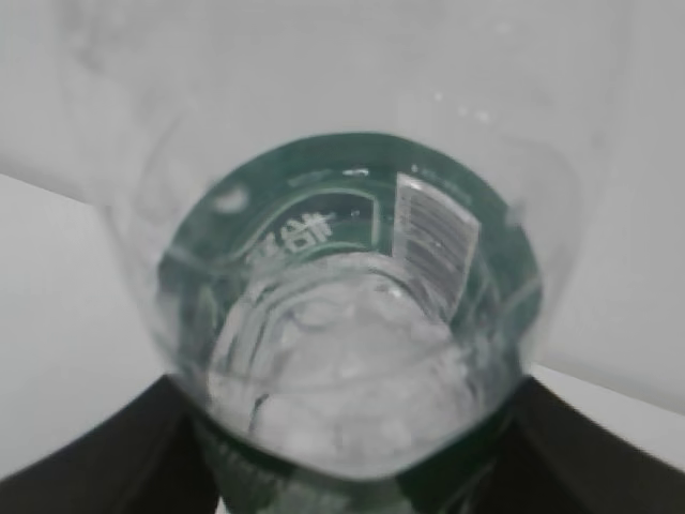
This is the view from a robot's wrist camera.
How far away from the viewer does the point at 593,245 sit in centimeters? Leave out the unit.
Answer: 33.1
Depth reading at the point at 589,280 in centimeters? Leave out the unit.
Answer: 34.6
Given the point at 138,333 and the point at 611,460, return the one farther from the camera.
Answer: point at 138,333
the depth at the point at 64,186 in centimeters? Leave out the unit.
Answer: 46.2
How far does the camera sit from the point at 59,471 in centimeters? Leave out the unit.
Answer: 6.6
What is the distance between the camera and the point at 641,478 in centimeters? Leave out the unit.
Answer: 6.5
